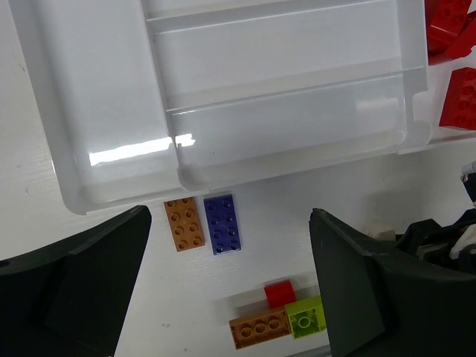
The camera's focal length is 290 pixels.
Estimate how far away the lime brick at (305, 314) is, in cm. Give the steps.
Real size ≈ 3.7 cm
Edge pixels: (302, 300), (311, 334)
Apparent size = √((311 − 302)² + (334 − 300)²) = 35 px
Distance = focal length × real size / apparent size = 290 × 3.7 / 35 = 30.7 cm
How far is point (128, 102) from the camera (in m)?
0.296
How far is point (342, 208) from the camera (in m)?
0.342
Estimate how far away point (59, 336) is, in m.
0.078
